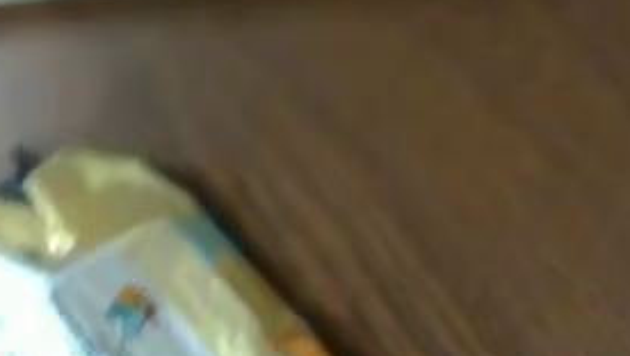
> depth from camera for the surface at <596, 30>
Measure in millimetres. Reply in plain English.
In camera coordinates, the surface at <596, 30> has a depth of 242 mm.
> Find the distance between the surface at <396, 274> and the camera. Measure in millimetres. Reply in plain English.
From where the picture was taken, the surface at <396, 274> is about 248 mm away.
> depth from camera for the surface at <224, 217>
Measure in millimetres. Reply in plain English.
From where the picture was taken, the surface at <224, 217> is about 263 mm away.
